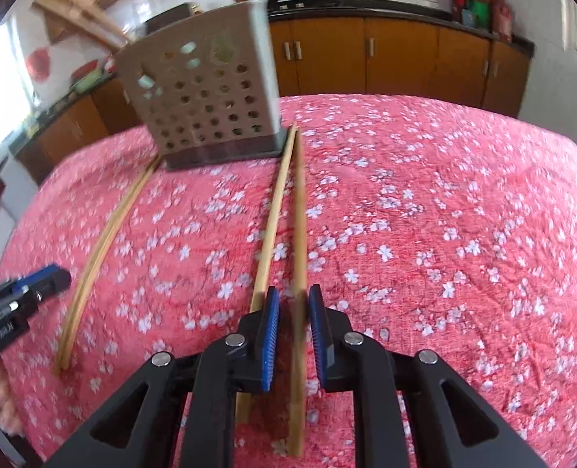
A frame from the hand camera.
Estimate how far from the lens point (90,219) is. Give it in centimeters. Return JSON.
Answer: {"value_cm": 20.9}
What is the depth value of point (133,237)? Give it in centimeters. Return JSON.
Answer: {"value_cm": 17.7}
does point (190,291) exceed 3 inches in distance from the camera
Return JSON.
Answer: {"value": true}
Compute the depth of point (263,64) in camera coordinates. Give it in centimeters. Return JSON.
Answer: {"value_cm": 14.8}
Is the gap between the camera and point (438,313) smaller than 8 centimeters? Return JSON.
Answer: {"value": false}
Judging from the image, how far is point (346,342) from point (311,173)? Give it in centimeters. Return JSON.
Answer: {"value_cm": 14.6}
